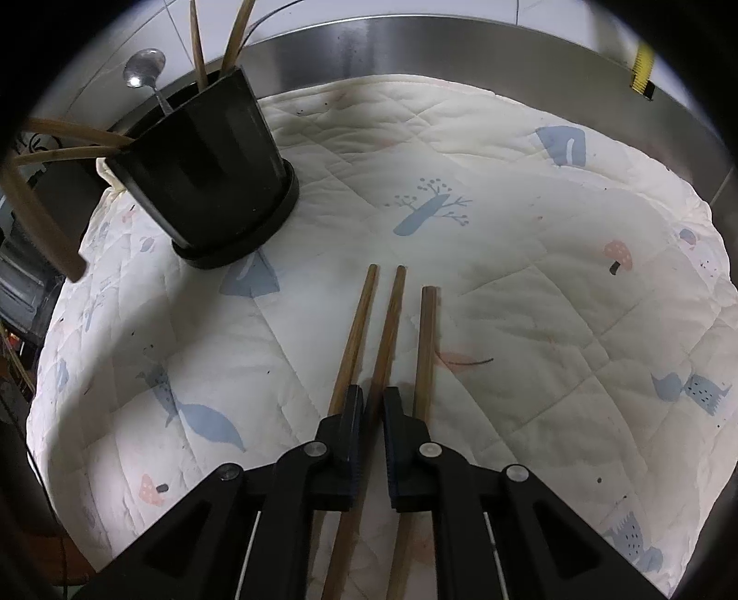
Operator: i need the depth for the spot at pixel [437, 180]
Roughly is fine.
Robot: 18 centimeters
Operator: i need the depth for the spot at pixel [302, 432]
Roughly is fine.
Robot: 13 centimeters
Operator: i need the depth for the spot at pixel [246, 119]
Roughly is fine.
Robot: 12 centimeters
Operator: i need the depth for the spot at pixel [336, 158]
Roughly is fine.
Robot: 21 centimeters
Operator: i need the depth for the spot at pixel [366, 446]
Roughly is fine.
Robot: 12 centimeters
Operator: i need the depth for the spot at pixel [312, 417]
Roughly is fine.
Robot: 13 centimeters
